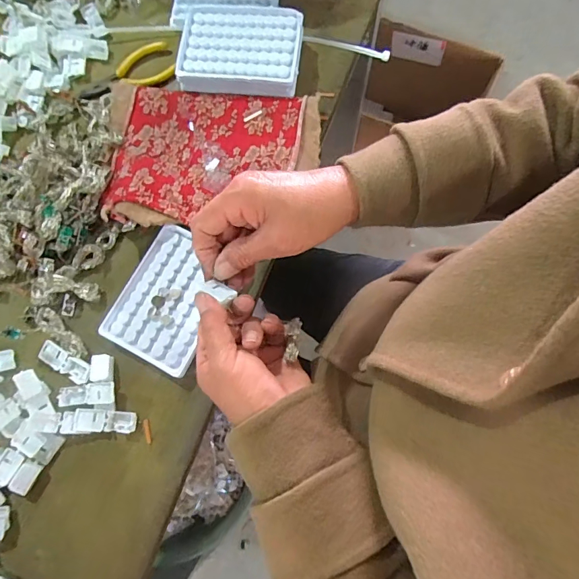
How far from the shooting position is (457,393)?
8.04 inches

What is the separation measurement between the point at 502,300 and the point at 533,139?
0.147 m

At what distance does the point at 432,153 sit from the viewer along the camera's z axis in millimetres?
275

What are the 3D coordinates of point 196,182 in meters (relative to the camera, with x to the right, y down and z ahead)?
(-0.098, -0.113, 0.420)

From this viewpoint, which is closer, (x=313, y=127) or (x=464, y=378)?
(x=464, y=378)

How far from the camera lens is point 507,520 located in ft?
0.574

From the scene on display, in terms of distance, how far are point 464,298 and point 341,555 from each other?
16.7 cm

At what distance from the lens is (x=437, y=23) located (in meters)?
1.292

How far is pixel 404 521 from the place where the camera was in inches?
7.91

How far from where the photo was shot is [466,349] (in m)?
0.216

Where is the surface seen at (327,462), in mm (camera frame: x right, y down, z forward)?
(25, 113, 260)

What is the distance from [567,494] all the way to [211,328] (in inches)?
8.47

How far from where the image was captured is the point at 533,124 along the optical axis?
11.00 inches

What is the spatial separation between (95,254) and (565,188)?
1.309 ft

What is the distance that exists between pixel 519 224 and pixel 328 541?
209 millimetres

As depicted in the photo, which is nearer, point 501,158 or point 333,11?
point 501,158

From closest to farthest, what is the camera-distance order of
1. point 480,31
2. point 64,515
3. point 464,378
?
point 464,378 → point 64,515 → point 480,31

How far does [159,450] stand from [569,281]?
1.135 ft

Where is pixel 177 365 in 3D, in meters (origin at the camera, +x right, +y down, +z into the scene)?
(-0.106, 0.072, 0.377)

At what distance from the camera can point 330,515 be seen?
0.791ft

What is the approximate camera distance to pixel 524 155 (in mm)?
282

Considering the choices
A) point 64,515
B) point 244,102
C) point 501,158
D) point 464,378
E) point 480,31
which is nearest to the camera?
point 464,378

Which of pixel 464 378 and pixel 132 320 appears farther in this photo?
pixel 132 320
